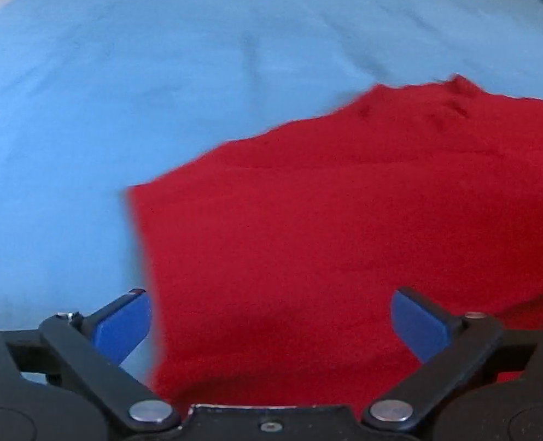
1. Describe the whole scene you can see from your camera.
A piece of red fabric, possibly a garment, is spread over a light blue cloth surface. Two dark gripper fingers with blue pads reach in from the bottom corners of the view. The gripper is open and nothing appears to be held between its fingers.
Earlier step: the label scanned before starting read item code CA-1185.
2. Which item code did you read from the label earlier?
CA-1185
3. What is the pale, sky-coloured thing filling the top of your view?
It is a light blue cloth, like a bed sheet, covering the surface.
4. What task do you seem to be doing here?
Folding or handling cloth
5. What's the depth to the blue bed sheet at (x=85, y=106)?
It's roughly 348 mm from the lens.
